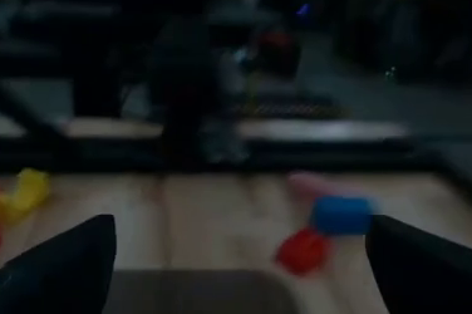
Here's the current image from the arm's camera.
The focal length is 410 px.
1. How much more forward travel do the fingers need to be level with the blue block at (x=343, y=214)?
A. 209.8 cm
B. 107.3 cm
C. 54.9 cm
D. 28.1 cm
D.
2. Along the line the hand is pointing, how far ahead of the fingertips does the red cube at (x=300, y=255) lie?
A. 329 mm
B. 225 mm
B.
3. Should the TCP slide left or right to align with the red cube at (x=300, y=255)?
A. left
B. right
B.
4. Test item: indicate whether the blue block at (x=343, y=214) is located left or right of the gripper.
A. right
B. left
A.
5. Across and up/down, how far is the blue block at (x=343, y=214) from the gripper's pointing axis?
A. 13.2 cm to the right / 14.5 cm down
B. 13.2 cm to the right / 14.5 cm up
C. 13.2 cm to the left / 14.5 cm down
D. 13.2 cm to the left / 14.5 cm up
A.
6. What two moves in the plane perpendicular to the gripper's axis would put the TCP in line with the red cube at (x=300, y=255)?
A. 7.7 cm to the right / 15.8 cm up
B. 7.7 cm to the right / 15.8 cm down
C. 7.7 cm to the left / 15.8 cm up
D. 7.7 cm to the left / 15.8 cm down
B.
